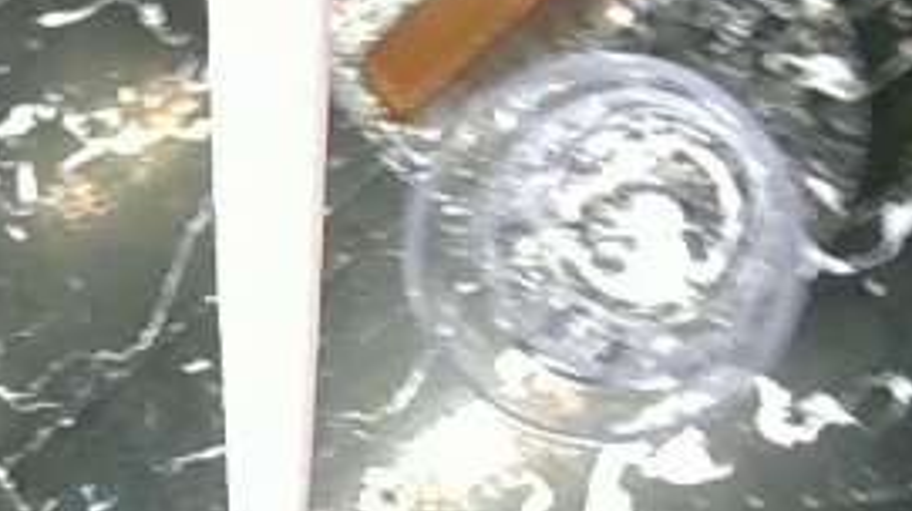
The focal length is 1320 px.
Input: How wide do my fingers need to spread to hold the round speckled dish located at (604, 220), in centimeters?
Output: Somewhere near 10.6 cm.
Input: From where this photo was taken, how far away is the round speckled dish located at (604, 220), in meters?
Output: Roughly 0.358 m from the viewpoint.
